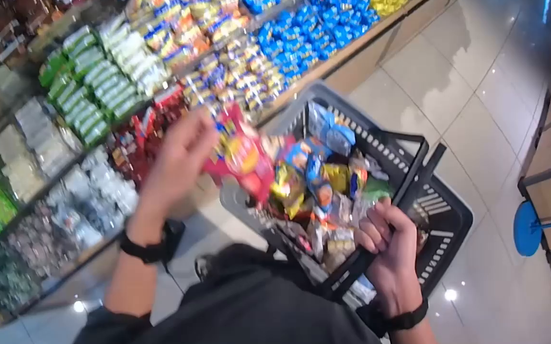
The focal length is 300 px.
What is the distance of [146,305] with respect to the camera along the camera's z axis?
372mm

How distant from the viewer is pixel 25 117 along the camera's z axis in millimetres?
629

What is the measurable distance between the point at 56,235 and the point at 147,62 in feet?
2.343

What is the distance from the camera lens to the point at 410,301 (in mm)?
354

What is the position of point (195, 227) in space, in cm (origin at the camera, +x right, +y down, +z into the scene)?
(-42.4, 29.9, 151.8)

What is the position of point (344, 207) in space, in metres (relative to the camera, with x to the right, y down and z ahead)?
(0.157, 0.075, 0.649)

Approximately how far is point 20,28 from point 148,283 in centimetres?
60.3

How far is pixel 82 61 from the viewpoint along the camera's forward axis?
0.598 meters

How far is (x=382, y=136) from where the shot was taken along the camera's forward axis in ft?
1.945

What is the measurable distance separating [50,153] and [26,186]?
131 mm

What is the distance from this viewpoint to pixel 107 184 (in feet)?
2.716

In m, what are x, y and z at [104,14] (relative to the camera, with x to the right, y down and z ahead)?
(-0.422, -0.436, 0.607)

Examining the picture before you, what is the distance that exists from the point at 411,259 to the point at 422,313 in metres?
0.081

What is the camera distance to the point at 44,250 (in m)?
0.784

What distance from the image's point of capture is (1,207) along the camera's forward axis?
581mm

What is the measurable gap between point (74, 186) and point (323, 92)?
804 millimetres

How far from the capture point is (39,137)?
2.086 feet
